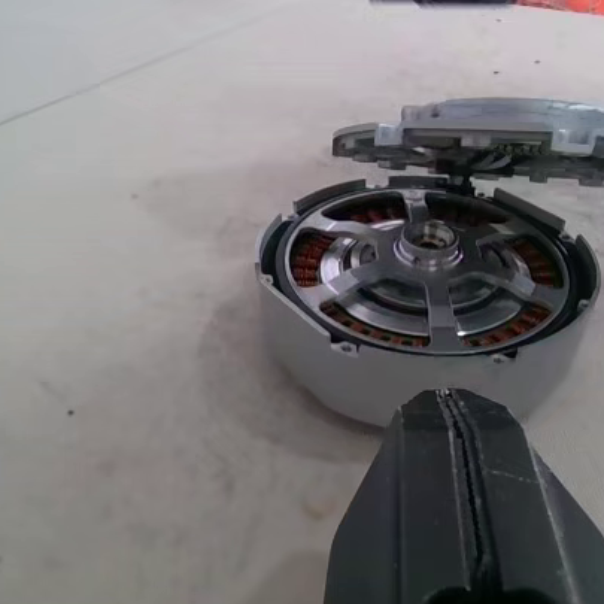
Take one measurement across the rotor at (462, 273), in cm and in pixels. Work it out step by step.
Actual size ≈ 8.2 cm
Edge pixels: (283, 260), (571, 281)
Size in pixels = sqrt((571 - 283)^2 + (281 - 260)^2) = 289 px
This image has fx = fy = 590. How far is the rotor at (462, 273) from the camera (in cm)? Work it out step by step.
Distance from the camera = focal length * actual size / size in pixels = 590 * 8.2 / 289 = 16.7 cm
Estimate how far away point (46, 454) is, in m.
0.145
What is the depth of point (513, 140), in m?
0.144
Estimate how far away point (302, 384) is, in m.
0.159
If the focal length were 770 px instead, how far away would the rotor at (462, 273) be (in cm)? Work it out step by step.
Distance from the camera = focal length * actual size / size in pixels = 770 * 8.2 / 289 = 21.8 cm
